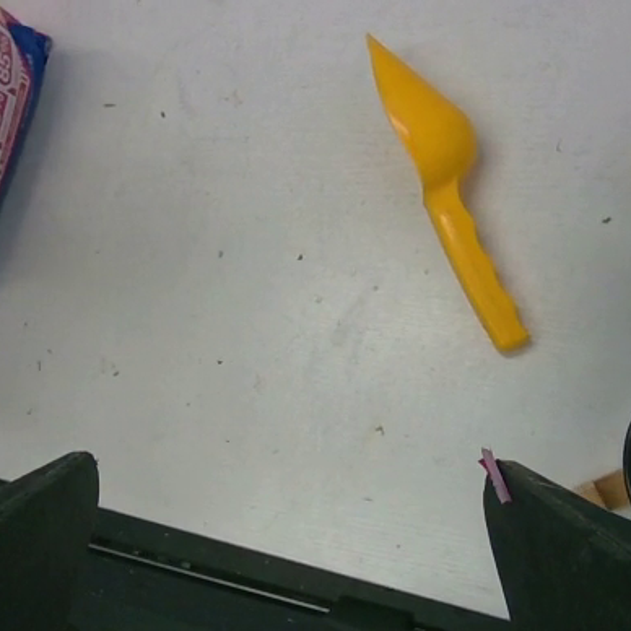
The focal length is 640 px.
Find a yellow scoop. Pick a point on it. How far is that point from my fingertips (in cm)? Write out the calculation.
Where the fingertips would meet: at (291, 469), depth ≈ 14.9 cm
Yellow scoop: at (435, 130), depth ≈ 39.4 cm
Forward = object depth - fingertip depth = 39.4 - 14.9 = 24.5 cm
Right of the fingertips ≈ 8.4 cm
Down from the fingertips ≈ -17.8 cm
Total distance = √(forward² + right² + down²) = √(24.5² + 8.4² + (-17.8)²) = 31.4 cm
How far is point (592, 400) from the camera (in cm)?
40.3
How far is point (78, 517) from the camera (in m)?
0.136
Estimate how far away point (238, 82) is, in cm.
51.4
